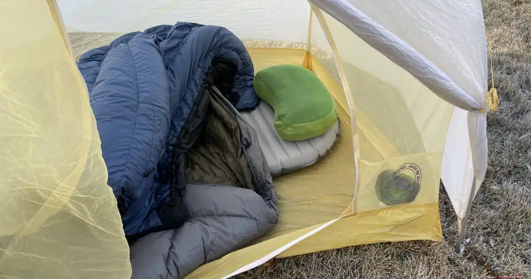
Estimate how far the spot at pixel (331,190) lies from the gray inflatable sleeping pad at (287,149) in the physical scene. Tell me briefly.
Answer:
Best guess: 0.9 ft.
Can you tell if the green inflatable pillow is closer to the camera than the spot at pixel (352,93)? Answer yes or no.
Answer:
No.
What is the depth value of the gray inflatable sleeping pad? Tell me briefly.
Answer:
Its depth is about 8.2 ft.
